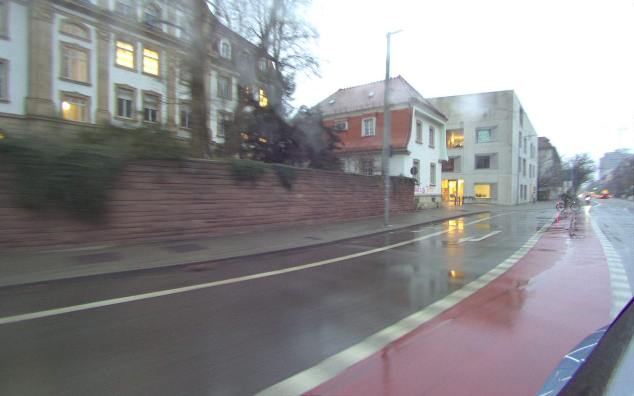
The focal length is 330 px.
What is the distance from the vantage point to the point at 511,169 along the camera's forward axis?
39664mm

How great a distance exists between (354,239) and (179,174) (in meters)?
5.99

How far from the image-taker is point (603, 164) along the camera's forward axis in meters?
76.5

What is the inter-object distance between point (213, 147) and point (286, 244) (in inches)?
387

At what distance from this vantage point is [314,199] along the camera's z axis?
14.5 m

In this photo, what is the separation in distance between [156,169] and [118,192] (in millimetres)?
1158

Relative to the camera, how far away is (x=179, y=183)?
9816mm

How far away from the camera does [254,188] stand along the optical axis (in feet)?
38.8

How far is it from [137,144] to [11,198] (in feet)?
9.64

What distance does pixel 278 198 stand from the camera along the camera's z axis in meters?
12.7

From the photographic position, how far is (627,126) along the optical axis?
23.5m

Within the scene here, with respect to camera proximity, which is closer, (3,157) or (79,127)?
(3,157)

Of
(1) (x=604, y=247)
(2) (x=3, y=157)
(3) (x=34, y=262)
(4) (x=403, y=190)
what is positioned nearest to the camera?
(3) (x=34, y=262)

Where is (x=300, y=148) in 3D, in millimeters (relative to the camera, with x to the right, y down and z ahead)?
(-605, -2277, 16715)

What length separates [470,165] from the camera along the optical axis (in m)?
42.6

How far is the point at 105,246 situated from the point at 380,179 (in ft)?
47.7

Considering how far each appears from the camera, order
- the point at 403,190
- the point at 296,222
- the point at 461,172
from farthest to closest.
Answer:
the point at 461,172
the point at 403,190
the point at 296,222

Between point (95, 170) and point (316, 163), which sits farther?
point (316, 163)

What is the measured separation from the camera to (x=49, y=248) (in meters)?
7.85

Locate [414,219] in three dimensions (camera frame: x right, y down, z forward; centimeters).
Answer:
(545, 131, 1756)

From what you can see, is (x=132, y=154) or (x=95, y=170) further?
(x=132, y=154)

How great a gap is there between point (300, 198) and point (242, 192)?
9.83 feet

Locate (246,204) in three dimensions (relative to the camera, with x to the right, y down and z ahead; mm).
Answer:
(-2331, 354, 11567)
